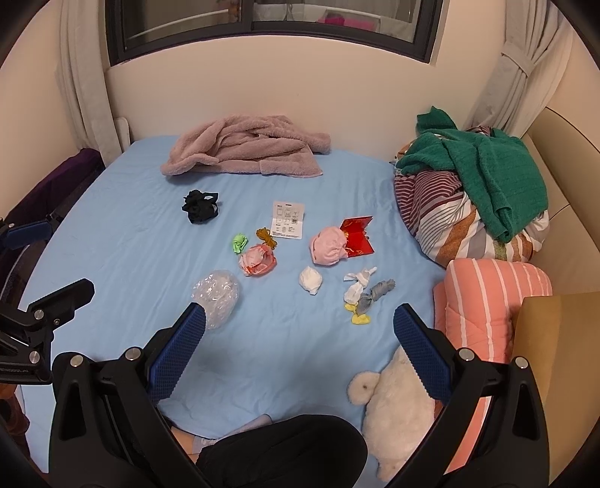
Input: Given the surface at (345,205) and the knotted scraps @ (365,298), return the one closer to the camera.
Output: The knotted scraps @ (365,298), by the look of it.
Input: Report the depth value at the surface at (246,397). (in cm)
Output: Estimated at 38.1 cm.
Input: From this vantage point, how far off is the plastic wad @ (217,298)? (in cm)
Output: It's 45.8 cm away.
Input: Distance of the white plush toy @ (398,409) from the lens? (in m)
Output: Maybe 0.305 m.
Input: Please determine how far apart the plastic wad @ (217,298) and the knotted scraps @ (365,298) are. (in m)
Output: ~0.339 m
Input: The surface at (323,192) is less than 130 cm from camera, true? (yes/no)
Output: yes
